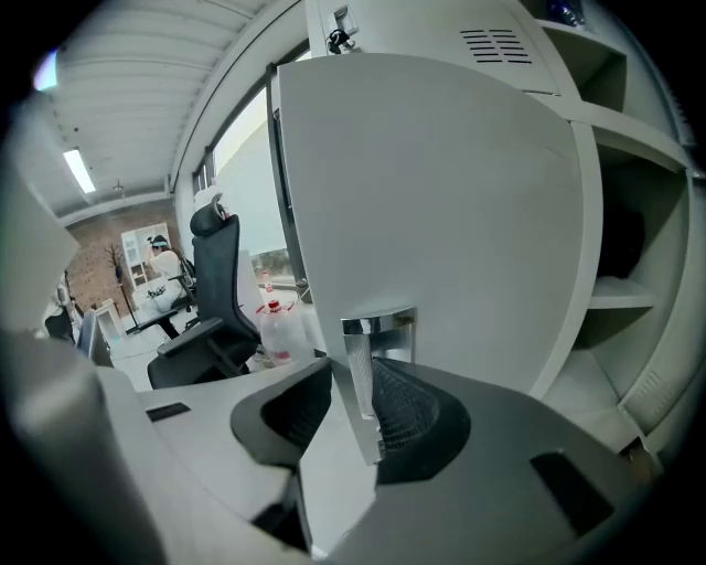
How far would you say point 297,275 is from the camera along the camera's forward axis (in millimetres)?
1316

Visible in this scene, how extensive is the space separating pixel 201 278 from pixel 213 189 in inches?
26.96

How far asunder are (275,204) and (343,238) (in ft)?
5.20

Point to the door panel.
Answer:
[441, 199]

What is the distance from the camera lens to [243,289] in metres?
0.95

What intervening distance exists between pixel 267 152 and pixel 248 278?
3.833 feet

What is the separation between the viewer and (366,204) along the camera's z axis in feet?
0.30

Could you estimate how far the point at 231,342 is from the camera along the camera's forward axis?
636 millimetres

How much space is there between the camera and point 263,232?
5.201 ft

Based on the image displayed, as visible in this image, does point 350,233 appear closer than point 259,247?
Yes

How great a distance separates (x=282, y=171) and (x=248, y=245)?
1.11m

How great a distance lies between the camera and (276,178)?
1123 millimetres

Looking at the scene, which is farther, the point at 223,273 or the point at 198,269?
the point at 198,269

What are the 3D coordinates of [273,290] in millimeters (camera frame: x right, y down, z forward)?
(-787, 112, 1542)

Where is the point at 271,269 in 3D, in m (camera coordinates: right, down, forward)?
(-0.908, -0.107, 1.753)

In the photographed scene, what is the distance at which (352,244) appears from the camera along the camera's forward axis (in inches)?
3.80

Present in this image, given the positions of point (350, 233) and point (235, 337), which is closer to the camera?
point (350, 233)

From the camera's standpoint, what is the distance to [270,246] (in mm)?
1595
